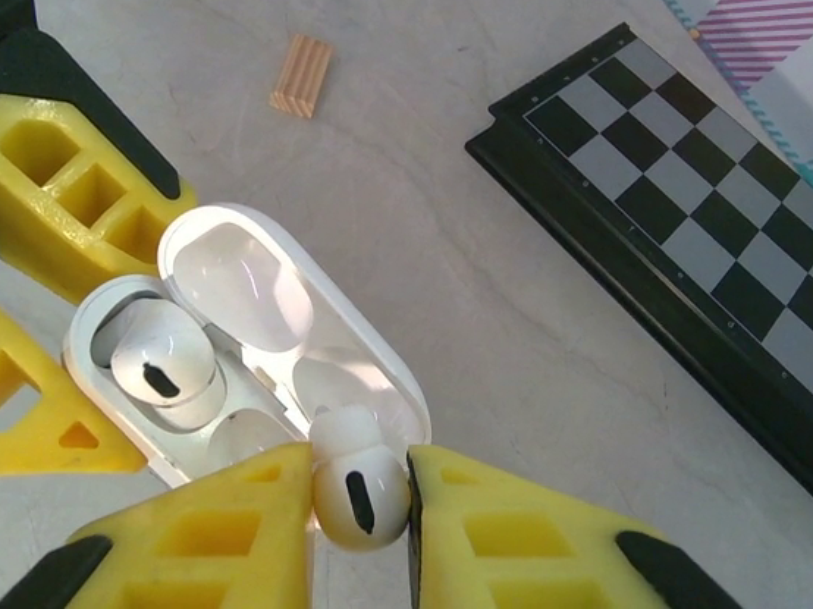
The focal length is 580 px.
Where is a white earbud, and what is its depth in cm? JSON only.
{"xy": [361, 483], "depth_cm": 8.4}
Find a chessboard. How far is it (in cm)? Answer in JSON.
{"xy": [703, 234], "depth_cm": 37.1}
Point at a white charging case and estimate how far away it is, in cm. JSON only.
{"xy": [298, 352], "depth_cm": 9.9}
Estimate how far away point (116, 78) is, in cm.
36.7
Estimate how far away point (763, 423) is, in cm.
35.1
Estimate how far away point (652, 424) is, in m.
0.344
